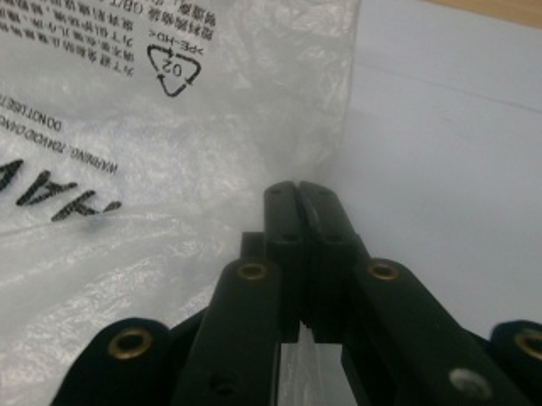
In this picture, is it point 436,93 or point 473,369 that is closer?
point 473,369

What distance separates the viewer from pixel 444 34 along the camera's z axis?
162mm

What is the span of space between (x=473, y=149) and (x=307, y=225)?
3.44 inches

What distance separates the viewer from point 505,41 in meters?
0.164

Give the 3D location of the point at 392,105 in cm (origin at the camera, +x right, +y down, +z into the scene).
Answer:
(4.7, -3.8, 14.3)

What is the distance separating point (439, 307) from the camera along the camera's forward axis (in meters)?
0.062

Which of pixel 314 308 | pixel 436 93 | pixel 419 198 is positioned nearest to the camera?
pixel 314 308

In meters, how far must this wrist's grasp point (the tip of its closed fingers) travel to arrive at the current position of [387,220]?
0.032

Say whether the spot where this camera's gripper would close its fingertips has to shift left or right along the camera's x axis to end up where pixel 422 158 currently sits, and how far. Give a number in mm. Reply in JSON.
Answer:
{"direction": "right", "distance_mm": 48}

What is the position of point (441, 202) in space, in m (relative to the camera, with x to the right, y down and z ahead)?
(0.059, 0.000, 0.128)

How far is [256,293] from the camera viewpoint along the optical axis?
0.219ft

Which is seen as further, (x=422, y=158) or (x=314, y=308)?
(x=422, y=158)

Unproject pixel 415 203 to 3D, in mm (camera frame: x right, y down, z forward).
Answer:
(50, 0, 127)

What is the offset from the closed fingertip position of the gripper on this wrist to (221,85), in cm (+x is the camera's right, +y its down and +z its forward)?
(-2.6, -5.1, 2.5)

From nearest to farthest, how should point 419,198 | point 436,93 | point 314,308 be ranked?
point 314,308, point 419,198, point 436,93

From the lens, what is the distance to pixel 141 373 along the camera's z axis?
0.052 metres

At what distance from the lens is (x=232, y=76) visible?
138 millimetres

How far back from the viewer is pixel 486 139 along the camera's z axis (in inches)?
5.57

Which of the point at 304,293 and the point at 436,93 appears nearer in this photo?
the point at 304,293

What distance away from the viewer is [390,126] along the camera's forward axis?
5.47 inches

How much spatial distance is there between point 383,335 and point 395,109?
10.6 centimetres

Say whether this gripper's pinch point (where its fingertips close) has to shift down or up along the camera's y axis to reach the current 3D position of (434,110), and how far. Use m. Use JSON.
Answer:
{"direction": "up", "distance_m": 0.043}

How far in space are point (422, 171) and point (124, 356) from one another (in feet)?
0.374

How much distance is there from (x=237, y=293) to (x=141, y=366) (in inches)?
0.79

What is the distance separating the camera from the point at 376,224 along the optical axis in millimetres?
122

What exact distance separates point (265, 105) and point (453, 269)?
0.086 metres

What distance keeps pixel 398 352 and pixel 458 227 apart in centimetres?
8.4
